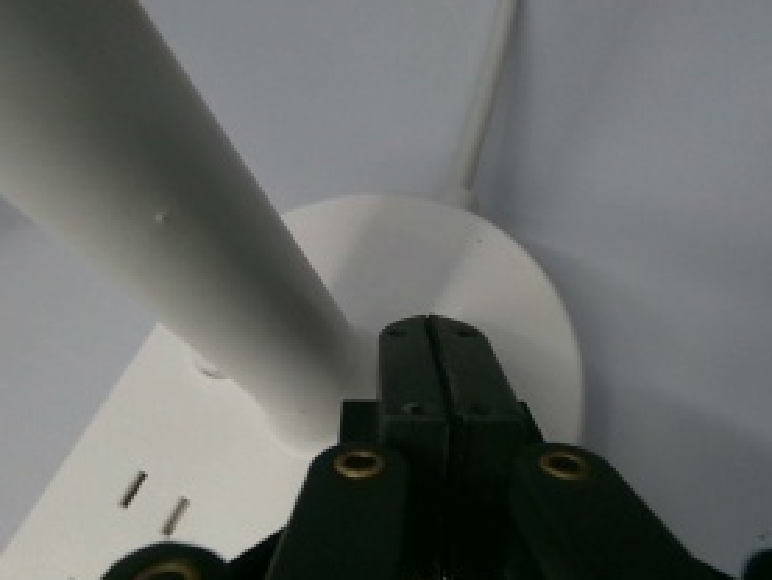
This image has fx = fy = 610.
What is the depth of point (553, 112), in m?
0.17
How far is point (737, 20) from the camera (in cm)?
16.9
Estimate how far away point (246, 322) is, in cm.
8.0
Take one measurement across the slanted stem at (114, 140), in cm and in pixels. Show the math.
Physical span ≈ 2.1 cm
Edges: (43, 226), (177, 65)
Span in the image = √((177 − 43)² + (226 − 65)²) = 209 px
